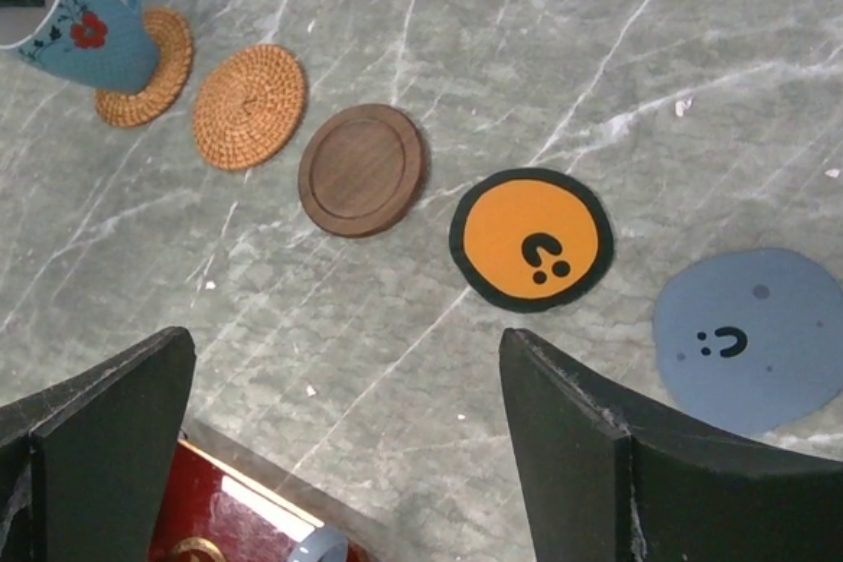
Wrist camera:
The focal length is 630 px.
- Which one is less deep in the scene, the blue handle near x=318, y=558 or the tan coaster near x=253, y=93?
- Of the blue handle near x=318, y=558 and the tan coaster near x=253, y=93, the one in front from the camera's view is the blue handle.
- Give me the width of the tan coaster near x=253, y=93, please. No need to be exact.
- Edge to edge, the tan coaster near x=253, y=93 spans 10 cm.
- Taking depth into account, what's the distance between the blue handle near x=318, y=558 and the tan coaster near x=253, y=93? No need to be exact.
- As the crow flies, the blue handle near x=318, y=558 to the tan coaster near x=253, y=93 is 32 cm.
